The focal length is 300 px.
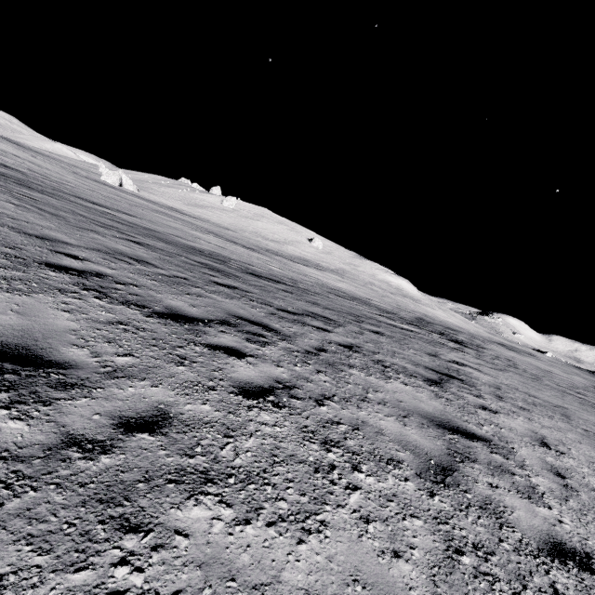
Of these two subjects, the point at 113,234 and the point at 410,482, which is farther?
the point at 113,234

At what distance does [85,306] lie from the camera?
3.94 meters

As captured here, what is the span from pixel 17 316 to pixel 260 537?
3.23 metres

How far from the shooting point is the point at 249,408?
307cm

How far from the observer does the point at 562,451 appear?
222 inches

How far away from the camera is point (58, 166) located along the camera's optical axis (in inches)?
1522

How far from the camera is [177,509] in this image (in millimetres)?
1746

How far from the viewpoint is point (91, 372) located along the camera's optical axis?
2.67 m

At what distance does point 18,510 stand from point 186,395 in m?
1.46

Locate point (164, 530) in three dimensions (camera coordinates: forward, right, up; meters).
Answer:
(1.61, -0.72, -1.26)

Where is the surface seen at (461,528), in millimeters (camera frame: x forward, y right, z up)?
(2523, 1392, -1960)

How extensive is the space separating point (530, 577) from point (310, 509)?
1821 mm

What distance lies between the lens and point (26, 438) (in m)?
1.82

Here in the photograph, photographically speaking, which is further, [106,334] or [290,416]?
[106,334]

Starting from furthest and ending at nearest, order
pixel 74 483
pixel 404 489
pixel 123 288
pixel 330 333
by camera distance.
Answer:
pixel 330 333
pixel 123 288
pixel 404 489
pixel 74 483

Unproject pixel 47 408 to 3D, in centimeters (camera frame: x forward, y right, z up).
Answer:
(210, -176, -78)

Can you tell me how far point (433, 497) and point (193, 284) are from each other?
6508 mm

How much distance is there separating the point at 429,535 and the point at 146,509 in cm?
208

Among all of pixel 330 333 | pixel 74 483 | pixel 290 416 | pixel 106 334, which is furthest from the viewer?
pixel 330 333

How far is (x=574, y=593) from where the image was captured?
2.29 meters

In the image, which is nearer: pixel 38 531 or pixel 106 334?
pixel 38 531

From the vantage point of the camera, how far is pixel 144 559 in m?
1.45

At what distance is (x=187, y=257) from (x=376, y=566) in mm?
11168
